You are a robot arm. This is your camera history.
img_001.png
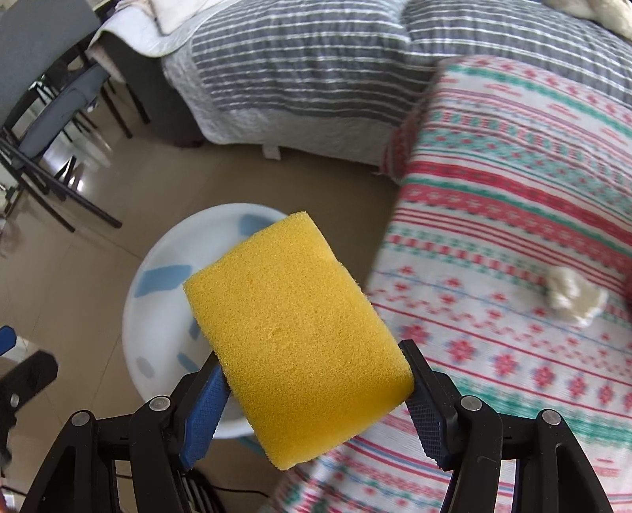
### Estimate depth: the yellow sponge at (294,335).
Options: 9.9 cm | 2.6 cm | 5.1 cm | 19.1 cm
9.9 cm

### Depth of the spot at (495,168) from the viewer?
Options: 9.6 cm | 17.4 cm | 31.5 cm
17.4 cm

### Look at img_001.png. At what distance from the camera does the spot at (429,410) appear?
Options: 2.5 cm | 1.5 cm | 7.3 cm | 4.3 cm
7.3 cm

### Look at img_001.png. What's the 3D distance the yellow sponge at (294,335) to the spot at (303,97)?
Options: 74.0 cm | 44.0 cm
44.0 cm

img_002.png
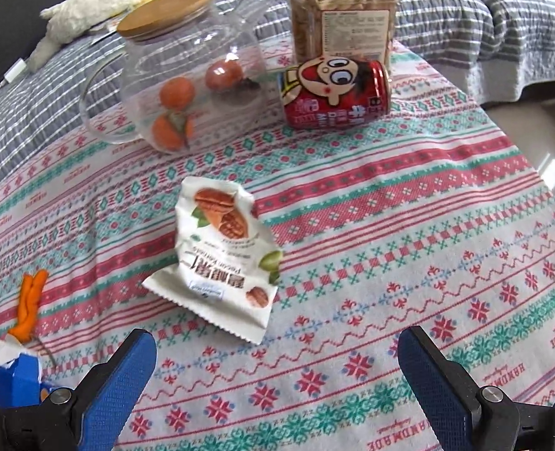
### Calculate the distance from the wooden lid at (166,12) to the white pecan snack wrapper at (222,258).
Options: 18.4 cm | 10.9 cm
18.4 cm

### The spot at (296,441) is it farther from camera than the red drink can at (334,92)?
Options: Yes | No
No

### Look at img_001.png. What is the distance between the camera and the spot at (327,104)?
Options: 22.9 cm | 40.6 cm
40.6 cm

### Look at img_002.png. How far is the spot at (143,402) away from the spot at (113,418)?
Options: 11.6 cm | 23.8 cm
11.6 cm

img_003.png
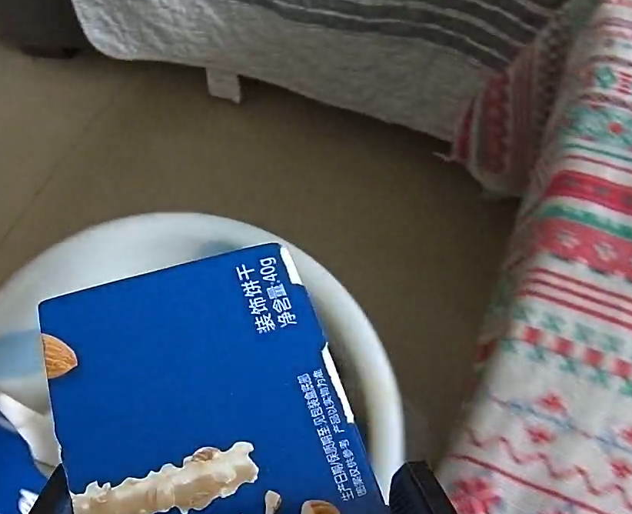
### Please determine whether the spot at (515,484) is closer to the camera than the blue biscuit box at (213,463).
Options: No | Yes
No

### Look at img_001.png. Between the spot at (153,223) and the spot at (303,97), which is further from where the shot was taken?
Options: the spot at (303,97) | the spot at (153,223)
the spot at (153,223)

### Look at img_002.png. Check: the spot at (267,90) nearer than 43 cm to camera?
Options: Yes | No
Yes

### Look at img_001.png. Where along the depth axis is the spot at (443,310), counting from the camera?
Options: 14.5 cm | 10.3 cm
14.5 cm

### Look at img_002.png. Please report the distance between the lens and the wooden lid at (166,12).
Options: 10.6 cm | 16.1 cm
16.1 cm

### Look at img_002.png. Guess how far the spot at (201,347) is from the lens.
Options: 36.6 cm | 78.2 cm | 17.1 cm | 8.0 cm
17.1 cm

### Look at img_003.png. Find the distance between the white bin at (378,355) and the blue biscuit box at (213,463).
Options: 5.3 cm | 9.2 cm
9.2 cm

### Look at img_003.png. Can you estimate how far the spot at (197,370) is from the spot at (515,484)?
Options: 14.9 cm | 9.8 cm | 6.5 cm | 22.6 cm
9.8 cm

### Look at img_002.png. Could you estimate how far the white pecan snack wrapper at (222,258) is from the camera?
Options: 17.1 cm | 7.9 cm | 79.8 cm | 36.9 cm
17.1 cm

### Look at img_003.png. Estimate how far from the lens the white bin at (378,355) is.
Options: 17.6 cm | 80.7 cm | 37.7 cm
17.6 cm

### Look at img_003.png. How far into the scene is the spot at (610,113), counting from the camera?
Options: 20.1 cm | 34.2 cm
20.1 cm

